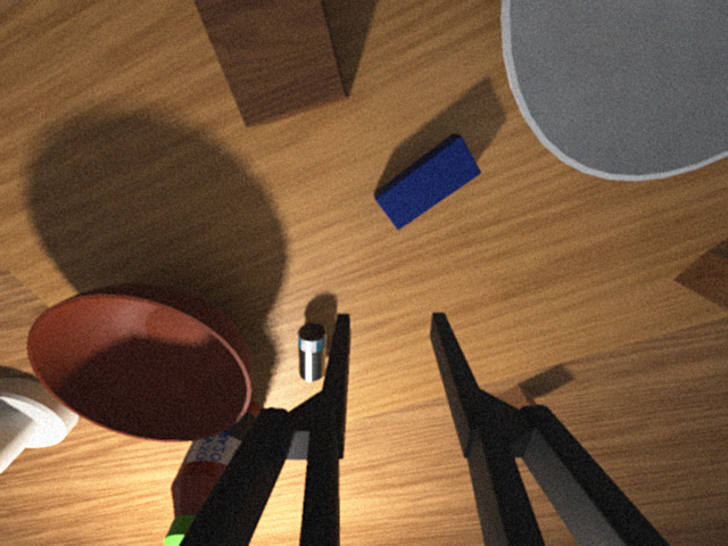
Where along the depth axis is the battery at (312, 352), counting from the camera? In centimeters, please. Approx. 26.7 cm.
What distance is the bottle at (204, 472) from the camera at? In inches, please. Approx. 10.2 in.
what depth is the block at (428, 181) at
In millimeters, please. Approx. 204 mm.
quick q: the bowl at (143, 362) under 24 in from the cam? Yep.
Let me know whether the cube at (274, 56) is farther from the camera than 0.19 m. Nope.
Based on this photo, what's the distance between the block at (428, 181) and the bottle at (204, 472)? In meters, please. Approx. 0.298 m.
